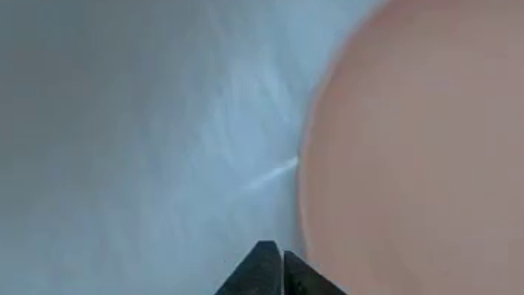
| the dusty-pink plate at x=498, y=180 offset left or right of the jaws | Right by 9.3 cm. |
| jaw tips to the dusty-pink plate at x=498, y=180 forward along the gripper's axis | 7.4 cm. |
